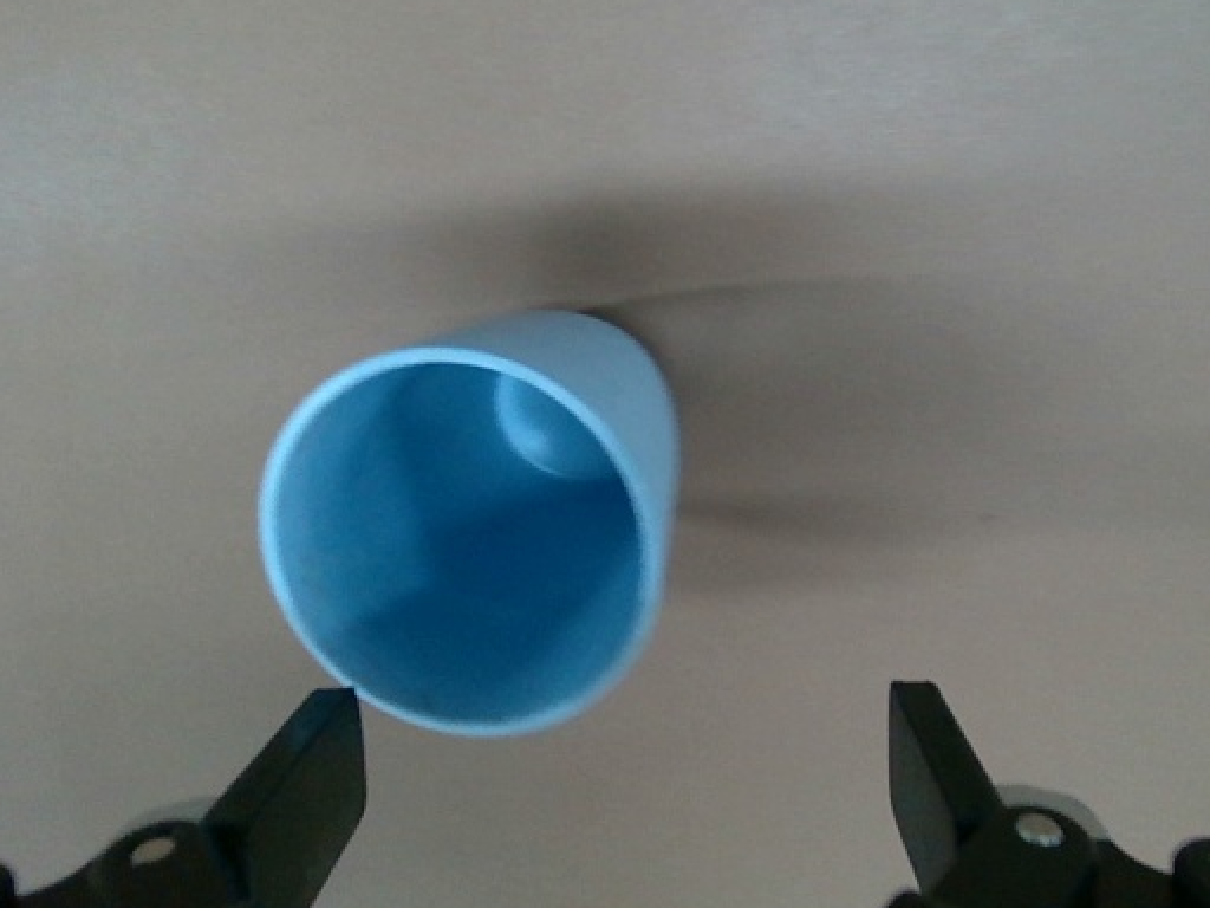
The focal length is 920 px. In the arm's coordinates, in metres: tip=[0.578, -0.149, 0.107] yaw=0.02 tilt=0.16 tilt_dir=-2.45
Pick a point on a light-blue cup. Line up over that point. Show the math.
Light-blue cup: pixel (469, 495)
Going straight down, the gripper lands at: (646, 641)
Error right in the image ≈ -0.063 m
Error up in the image ≈ 0.002 m
Image right, in the arm's axes = (cos(yaw), sin(yaw)) = (cos(0.02), sin(0.02)) = (1.000, 0.020)
Image up, in the arm's axes = (-sin(yaw), cos(yaw)) = (-0.020, 1.000)
Move = error right × image right + error up × image up = -0.063 × (1.000, 0.020) + 0.002 × (-0.020, 1.000) = (-0.063, 0.001) m
Goal = tip + move = (0.578, -0.149) + (-0.063, 0.001) = (0.515, -0.148) m
Length of the move = √((-0.063)² + 0.001²) = 0.063 m
Lined up to begin with (within 0.02 m)? 0.063 ≥ 0.02, so no
